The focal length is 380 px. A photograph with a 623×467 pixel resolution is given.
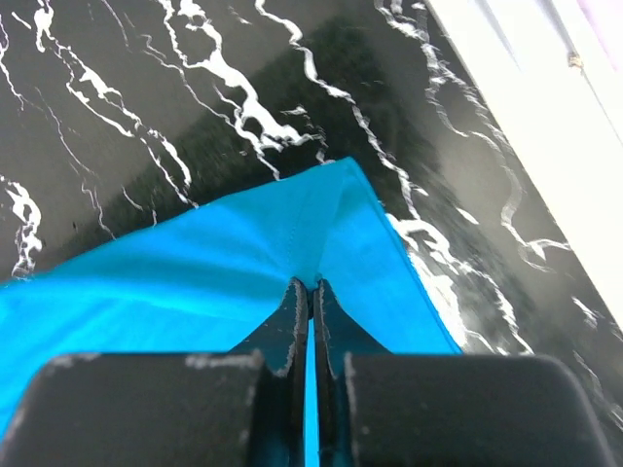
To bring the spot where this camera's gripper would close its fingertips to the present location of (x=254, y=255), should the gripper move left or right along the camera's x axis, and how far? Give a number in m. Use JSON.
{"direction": "left", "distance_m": 0.031}

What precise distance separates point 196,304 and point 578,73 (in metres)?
0.233

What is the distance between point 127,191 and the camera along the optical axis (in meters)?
0.220

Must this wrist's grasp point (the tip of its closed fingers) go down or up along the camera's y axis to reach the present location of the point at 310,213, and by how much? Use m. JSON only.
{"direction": "up", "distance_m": 0.032}

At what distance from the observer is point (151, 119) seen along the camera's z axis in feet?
0.680

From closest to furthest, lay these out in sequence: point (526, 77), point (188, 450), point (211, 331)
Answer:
point (188, 450), point (526, 77), point (211, 331)

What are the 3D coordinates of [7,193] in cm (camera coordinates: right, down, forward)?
(-18.8, -2.7, 23.0)

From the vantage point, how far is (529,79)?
0.596 feet

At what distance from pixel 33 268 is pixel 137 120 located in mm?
123

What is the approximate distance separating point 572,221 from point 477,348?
87mm

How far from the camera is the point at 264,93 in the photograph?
19.7 centimetres

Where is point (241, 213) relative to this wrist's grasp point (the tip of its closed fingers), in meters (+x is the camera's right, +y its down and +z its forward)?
(-0.037, -0.032, 0.055)

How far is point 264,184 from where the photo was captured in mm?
210

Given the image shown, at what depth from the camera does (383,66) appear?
187 mm

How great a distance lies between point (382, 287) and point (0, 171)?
0.238 m

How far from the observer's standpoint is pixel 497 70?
18.2cm

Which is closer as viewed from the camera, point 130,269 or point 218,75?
point 218,75

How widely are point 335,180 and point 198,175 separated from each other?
7.7 centimetres

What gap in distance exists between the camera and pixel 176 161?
0.696 feet

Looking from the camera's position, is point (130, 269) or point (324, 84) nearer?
point (324, 84)

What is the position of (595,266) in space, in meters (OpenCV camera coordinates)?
(0.150, 0.015, 0.201)

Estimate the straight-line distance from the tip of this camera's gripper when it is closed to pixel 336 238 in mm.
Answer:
68

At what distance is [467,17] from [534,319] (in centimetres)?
16.3

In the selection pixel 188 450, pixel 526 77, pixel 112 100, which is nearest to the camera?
pixel 188 450

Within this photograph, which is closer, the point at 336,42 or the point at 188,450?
the point at 188,450

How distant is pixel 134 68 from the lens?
20.1cm

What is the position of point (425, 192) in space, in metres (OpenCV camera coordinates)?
(0.058, -0.024, 0.201)
